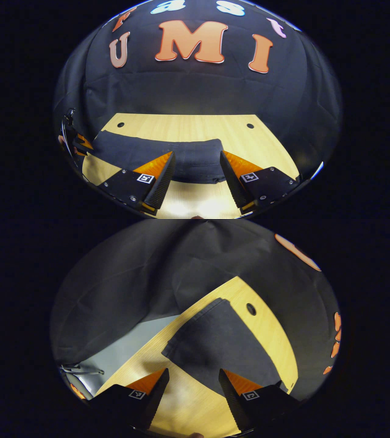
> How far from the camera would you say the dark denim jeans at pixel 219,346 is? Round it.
It's about 10 inches away.
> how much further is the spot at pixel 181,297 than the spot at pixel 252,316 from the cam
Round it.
The gap is 12 inches.
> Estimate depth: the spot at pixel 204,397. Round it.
8 inches or so.
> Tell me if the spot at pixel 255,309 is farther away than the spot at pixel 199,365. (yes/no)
Yes
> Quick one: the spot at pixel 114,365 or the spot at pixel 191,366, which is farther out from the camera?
Looks like the spot at pixel 114,365.
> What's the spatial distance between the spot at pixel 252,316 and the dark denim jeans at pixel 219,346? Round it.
Estimated: 8 inches.
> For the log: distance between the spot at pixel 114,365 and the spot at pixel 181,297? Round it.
Looks like 42 inches.
